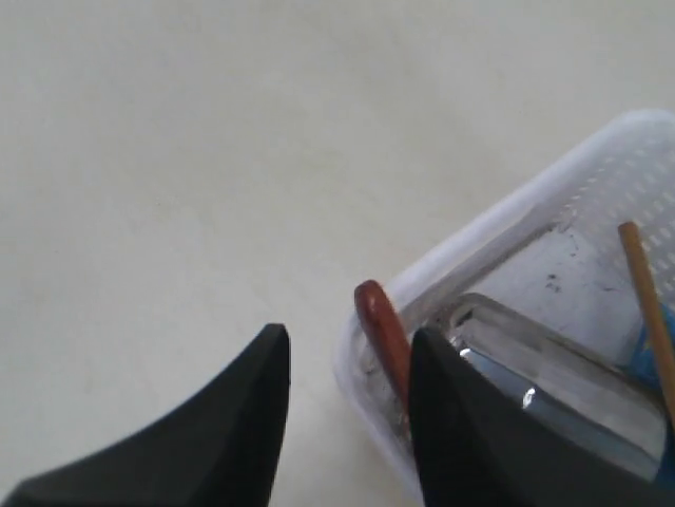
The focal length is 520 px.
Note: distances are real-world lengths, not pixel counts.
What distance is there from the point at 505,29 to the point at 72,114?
25.2 cm

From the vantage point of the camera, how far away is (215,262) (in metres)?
0.27

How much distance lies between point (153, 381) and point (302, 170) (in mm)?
129

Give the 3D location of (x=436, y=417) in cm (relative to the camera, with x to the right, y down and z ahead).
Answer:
(1.8, 3.3, 9.3)

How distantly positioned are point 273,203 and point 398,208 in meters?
0.07

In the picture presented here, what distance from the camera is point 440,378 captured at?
0.09 m

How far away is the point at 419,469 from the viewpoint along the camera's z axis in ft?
0.35

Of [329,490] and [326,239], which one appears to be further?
[326,239]

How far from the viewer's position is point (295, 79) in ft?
0.98

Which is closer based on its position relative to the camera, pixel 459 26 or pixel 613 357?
pixel 613 357

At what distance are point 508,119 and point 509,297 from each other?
10.0 centimetres

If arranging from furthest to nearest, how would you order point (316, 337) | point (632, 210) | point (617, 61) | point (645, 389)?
point (617, 61) → point (316, 337) → point (632, 210) → point (645, 389)

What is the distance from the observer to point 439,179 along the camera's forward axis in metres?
0.28

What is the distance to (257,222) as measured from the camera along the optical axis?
0.27 metres

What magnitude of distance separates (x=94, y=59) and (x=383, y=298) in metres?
0.25

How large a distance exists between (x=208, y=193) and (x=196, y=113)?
0.05 m

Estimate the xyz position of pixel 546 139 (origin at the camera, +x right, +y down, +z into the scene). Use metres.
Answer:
(0.112, -0.050, 0.279)

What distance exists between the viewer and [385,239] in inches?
10.47

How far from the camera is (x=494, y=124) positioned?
284 mm

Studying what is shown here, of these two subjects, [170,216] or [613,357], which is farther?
[170,216]

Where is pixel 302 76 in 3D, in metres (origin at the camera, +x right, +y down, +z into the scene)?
(-0.020, -0.090, 0.299)

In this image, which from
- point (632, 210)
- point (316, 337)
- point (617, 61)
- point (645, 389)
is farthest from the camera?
point (617, 61)

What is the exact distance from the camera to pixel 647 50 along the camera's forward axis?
0.29 m
